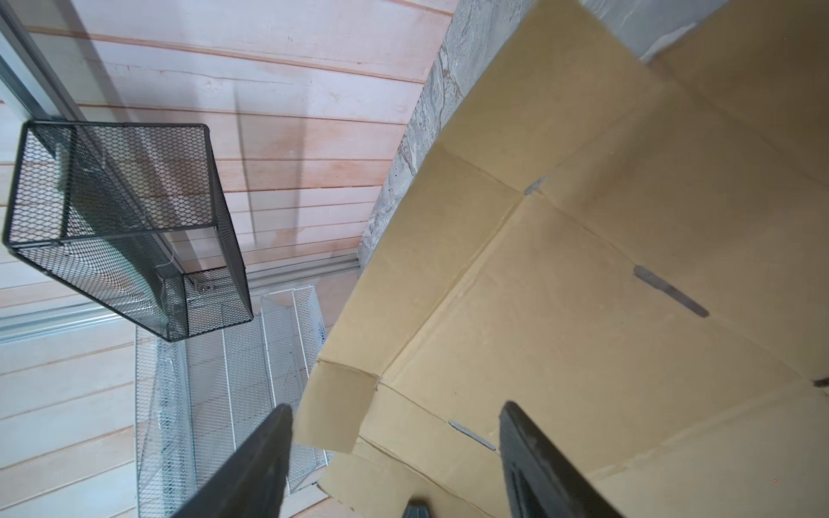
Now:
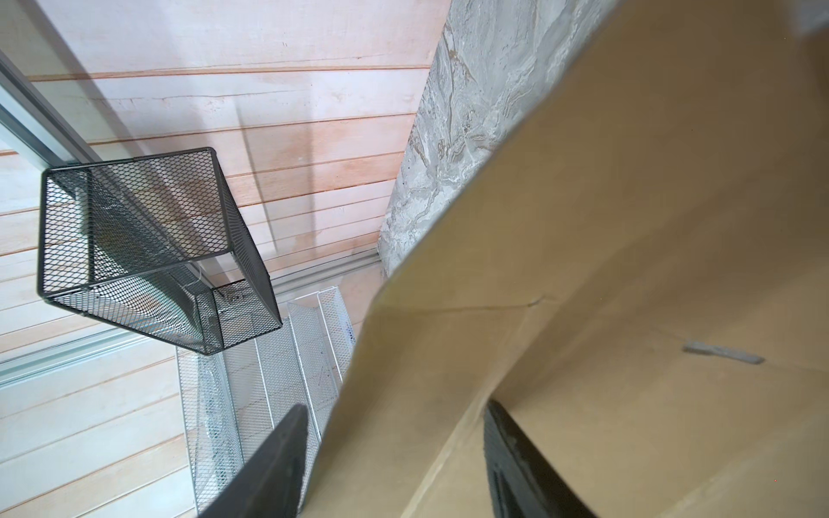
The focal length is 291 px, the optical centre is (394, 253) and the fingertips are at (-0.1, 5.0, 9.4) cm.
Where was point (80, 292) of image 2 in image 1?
[48, 246]
